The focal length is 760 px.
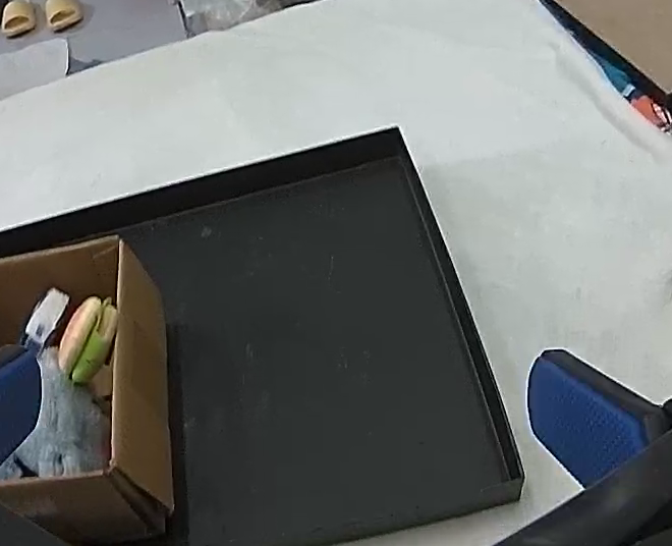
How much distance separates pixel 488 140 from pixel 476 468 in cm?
31.9

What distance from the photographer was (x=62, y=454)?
419mm

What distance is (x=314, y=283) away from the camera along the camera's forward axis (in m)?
0.583

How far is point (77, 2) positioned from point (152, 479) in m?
1.942

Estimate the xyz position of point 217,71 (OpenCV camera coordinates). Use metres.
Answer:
(-0.135, -0.229, 0.840)

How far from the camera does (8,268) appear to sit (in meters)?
0.515

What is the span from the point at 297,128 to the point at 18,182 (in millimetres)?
309

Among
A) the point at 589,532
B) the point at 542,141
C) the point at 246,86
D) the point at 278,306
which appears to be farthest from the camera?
the point at 246,86

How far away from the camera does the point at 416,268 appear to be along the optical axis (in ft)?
1.894

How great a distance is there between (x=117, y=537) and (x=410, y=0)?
2.249ft

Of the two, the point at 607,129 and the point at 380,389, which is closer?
the point at 380,389

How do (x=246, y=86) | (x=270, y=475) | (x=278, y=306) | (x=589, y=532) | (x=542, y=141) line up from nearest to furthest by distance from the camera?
(x=589, y=532) → (x=270, y=475) → (x=278, y=306) → (x=542, y=141) → (x=246, y=86)

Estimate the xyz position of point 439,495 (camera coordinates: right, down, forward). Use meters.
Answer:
(0.064, 0.138, 0.454)

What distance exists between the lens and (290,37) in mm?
861

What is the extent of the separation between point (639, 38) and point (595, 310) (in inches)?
15.27

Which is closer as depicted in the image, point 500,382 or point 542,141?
point 500,382

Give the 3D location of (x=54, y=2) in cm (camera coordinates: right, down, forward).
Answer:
(-81.6, -77.3, 199.7)

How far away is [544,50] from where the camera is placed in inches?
29.00

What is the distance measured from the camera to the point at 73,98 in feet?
2.835

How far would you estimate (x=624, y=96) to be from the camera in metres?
0.652

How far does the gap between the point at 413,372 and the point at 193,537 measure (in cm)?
18.3

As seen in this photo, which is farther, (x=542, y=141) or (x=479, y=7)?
(x=479, y=7)

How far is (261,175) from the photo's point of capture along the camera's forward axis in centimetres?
64.8
